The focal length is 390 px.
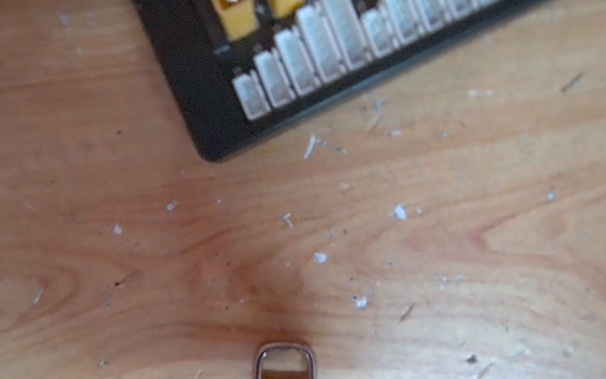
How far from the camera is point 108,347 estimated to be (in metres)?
0.115

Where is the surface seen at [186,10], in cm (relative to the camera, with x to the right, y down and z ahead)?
(-3.0, -4.2, 9.7)

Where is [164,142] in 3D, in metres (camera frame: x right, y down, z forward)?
(-0.042, -0.013, 0.115)

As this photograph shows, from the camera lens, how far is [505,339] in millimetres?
122

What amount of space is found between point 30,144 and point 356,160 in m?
0.100

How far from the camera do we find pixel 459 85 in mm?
119

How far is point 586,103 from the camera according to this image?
122mm

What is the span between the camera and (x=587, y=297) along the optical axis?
0.405ft

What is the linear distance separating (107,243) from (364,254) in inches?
3.14

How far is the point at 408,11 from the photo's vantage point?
102 mm

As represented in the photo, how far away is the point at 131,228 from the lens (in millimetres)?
115

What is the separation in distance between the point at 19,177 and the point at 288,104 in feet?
0.286

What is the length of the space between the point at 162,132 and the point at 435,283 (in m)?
0.094

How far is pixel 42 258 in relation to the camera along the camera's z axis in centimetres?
11.4

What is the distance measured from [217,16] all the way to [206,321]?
3.24 inches

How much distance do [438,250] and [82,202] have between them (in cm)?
11.0

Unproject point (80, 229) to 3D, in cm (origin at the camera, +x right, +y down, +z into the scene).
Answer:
(-7.0, 1.2, 11.4)

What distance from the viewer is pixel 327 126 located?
117 mm
